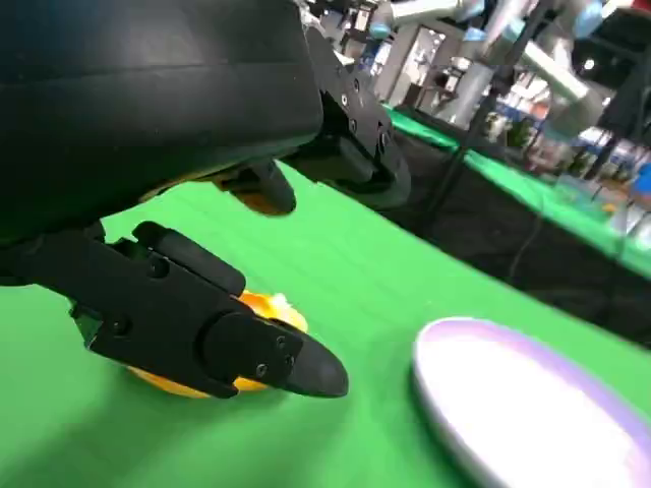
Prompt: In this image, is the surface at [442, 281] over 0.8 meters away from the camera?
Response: no

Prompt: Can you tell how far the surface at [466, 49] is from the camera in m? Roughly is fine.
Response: 1.49 meters

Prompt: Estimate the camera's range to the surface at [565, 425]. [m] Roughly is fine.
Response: 0.29 meters

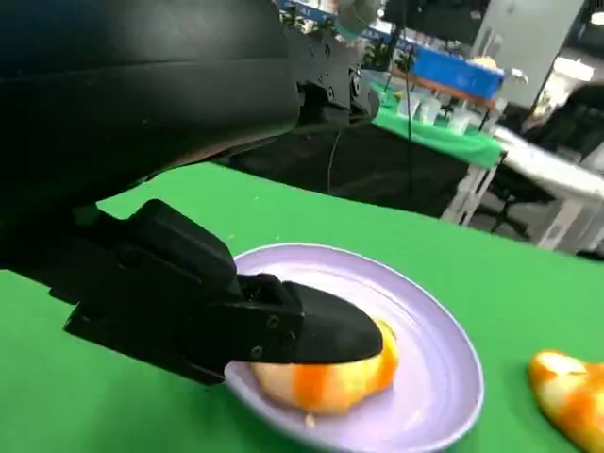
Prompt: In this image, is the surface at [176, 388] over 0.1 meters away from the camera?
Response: yes

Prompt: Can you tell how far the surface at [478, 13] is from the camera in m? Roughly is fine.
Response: 2.05 meters

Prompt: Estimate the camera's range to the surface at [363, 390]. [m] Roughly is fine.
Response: 0.21 meters

